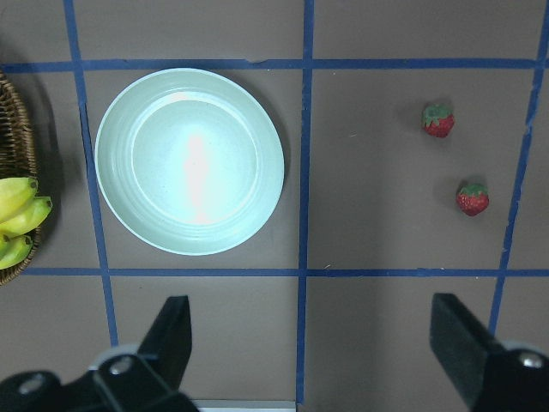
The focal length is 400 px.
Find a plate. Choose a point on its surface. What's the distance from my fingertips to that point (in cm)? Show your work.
Where the fingertips would meet: at (310, 302), depth ≈ 15.9 cm
Plate: at (190, 159), depth ≈ 43.6 cm
Forward = object depth - fingertip depth = 43.6 - 15.9 = 27.7 cm
Right of the fingertips ≈ -11.1 cm
Down from the fingertips ≈ -8.8 cm
Total distance = sqrt(forward^2 + right^2 + down^2) = sqrt(27.7^2 + (-11.1)^2 + (-8.8)^2) = 31.1 cm
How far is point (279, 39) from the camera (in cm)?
40.3
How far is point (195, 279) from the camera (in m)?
0.487
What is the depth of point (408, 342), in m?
0.513
